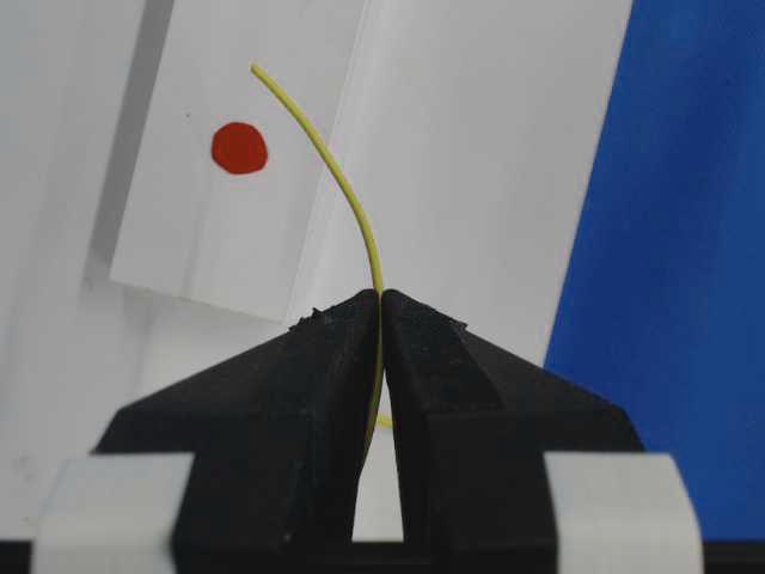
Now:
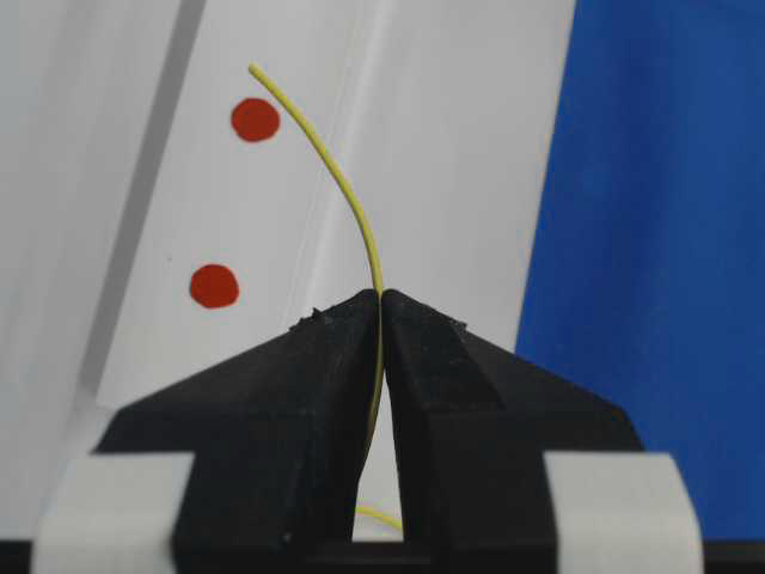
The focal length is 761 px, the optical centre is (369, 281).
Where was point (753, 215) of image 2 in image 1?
out of view
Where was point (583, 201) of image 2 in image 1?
[664, 58]
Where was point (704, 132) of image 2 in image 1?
out of view
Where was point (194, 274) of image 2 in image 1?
[215, 134]
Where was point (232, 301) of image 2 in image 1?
[259, 167]
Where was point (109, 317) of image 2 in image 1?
[121, 179]
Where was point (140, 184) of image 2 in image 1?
[152, 24]
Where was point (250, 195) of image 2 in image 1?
[280, 41]
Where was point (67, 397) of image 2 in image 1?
[78, 267]
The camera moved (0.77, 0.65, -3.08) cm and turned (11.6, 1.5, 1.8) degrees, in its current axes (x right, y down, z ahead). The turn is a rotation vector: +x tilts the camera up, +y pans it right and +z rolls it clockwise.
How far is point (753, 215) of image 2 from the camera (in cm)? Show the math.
Same point in image 1: out of view, so can't triangulate
Estimated depth ≈ 31.5 cm
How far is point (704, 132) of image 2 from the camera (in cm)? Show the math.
Same point in image 1: out of view, so can't triangulate
Estimated depth ≈ 32.0 cm
